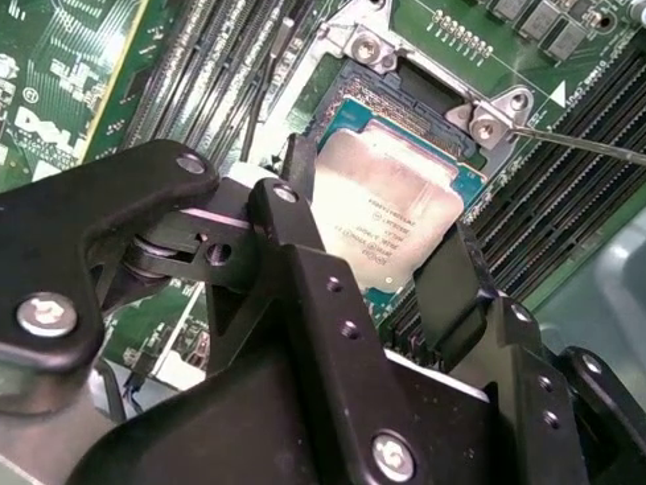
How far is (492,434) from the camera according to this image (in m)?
0.087

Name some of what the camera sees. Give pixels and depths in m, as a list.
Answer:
- cpu (387,225): 0.153 m

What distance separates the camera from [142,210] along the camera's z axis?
0.091m

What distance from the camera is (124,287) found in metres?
0.103

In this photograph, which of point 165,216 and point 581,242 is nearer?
point 165,216

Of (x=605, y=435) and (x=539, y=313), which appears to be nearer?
(x=605, y=435)

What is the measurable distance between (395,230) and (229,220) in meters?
0.061

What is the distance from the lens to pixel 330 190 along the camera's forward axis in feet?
0.482

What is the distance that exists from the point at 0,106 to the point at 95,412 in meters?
0.159

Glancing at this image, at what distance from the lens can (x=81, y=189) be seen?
0.086m

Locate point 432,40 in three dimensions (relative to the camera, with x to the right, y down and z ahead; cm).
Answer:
(3.4, -6.3, 16.1)

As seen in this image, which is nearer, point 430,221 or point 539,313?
point 430,221

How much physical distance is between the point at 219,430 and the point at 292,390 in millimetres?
14

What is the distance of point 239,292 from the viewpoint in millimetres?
115

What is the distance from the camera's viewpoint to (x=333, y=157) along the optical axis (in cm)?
14.2

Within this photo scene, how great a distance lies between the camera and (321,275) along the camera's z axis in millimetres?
89

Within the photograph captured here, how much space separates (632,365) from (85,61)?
0.200 metres

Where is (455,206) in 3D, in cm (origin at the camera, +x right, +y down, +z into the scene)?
(3.8, -1.0, 14.9)
